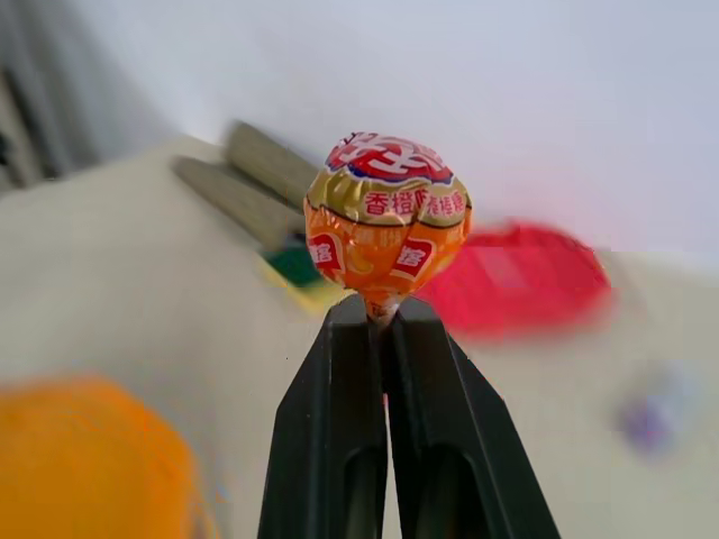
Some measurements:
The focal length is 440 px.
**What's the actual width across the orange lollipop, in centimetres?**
Around 3.1 cm.

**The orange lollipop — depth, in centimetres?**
Around 7.4 cm.

